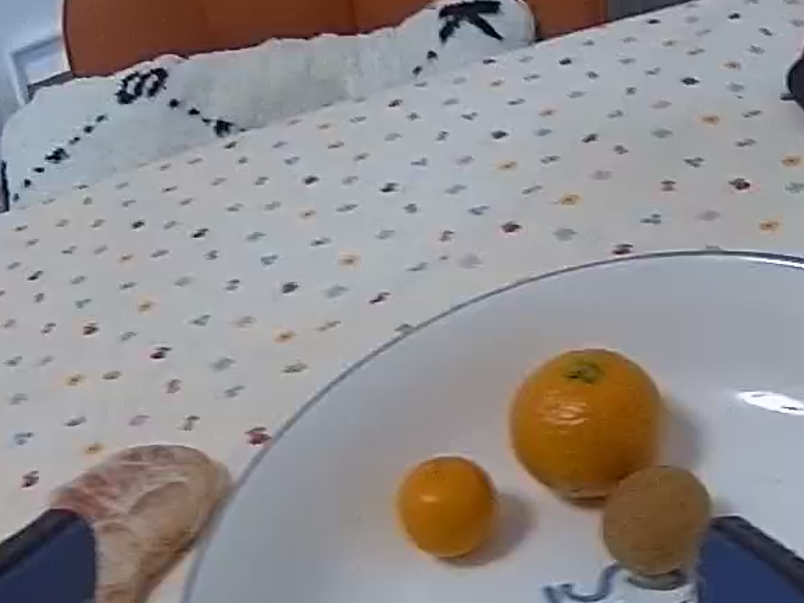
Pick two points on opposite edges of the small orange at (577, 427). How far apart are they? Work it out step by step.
Physical span ≈ 3.8 cm
Endpoints: (525, 467), (648, 375)
Apparent span = √((648 − 525)² + (467 − 375)²) = 154 px
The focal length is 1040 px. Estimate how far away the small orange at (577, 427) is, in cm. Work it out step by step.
Depth = focal length × physical span / apparent span = 1040 × 3.8 / 154 = 25.7 cm
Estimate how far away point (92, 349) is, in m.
0.410
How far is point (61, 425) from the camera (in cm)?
37.2
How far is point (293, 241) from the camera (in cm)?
43.6
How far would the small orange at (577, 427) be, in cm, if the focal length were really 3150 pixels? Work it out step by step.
Depth = focal length × physical span / apparent span = 3150 × 3.8 / 154 = 77.7 cm
